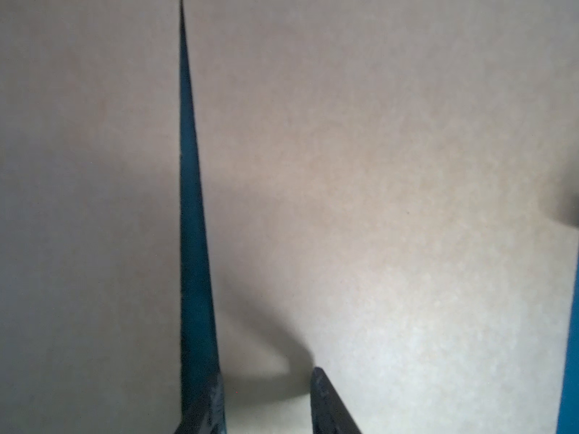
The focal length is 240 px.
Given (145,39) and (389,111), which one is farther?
(389,111)

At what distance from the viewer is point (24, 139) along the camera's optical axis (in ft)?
0.207

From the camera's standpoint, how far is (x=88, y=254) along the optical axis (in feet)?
0.225

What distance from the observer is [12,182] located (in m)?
0.062

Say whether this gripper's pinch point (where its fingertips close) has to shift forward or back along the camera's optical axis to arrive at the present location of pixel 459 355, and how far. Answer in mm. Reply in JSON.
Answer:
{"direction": "forward", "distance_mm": 24}

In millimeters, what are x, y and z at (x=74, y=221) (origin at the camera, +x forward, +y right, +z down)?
(67, -65, 1)

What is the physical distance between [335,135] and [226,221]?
52 millimetres

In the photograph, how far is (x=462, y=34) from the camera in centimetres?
11.2

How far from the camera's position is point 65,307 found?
66mm

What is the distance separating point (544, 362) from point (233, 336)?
161 mm

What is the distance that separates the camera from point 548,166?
12.9 centimetres

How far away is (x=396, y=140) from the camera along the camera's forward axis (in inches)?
4.17

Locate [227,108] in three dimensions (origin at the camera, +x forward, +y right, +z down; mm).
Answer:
(83, -22, -34)

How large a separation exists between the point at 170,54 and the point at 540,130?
161 millimetres

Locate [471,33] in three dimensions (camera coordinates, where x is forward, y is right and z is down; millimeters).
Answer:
(113, 73, -70)

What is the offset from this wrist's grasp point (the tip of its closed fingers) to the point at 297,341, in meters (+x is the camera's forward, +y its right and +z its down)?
(0.001, 0.011, -0.012)

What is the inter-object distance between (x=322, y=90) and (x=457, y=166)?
0.068m

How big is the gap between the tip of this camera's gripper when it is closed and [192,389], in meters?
0.028

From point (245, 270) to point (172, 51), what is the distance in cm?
7.1

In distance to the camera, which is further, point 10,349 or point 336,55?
point 336,55

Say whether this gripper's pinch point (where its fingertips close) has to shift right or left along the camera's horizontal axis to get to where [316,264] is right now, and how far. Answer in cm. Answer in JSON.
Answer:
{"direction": "right", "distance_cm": 1.9}

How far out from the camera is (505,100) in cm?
12.1

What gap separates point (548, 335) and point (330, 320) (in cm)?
12.2

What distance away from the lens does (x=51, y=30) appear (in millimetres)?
65
